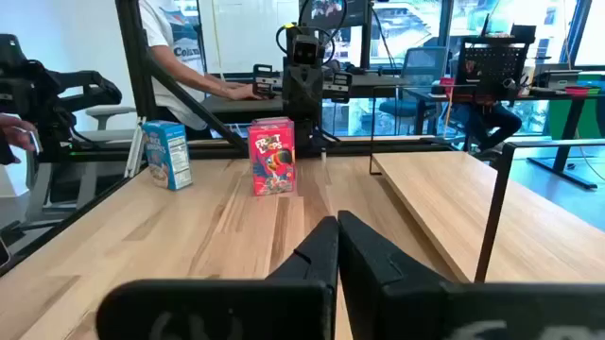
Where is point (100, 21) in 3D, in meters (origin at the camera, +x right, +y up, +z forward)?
(-1.673, 1.213, 2.459)

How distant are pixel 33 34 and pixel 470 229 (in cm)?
299.6

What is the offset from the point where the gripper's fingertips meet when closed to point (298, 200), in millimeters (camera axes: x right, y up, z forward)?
(-26, -35, 444)

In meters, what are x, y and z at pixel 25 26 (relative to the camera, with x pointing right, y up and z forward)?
(-1.959, 1.003, 2.122)

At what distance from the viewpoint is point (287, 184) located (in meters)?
0.59

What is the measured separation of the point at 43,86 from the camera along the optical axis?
722 millimetres

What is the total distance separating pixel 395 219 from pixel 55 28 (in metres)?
2.97

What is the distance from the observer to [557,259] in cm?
32.1

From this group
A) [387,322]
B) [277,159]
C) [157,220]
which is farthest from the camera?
[277,159]

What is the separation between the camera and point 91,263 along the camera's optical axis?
389mm

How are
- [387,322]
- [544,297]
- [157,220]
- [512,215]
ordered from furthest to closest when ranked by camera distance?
1. [157,220]
2. [512,215]
3. [387,322]
4. [544,297]

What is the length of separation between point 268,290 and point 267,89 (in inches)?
23.01

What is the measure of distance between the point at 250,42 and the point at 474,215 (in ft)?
10.16

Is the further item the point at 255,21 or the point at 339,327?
the point at 255,21

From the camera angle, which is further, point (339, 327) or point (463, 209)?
point (463, 209)

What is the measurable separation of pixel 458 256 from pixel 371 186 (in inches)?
11.25

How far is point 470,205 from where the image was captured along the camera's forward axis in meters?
0.43

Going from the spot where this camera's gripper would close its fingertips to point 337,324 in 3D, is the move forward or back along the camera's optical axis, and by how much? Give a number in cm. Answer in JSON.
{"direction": "forward", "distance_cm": 19.4}

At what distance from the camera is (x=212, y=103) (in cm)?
111.0

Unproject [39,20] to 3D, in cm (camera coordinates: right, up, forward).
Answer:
(-193.7, 108.8, 220.0)

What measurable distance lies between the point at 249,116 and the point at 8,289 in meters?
0.84

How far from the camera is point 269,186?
577 mm

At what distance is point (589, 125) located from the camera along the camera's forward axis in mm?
2981

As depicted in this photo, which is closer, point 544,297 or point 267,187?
point 544,297

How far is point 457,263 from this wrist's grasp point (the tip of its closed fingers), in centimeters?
26.8

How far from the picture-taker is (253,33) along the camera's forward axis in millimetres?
3047

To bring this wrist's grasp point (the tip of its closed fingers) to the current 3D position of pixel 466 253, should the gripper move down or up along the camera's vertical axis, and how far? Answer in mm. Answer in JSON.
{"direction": "down", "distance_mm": 73}
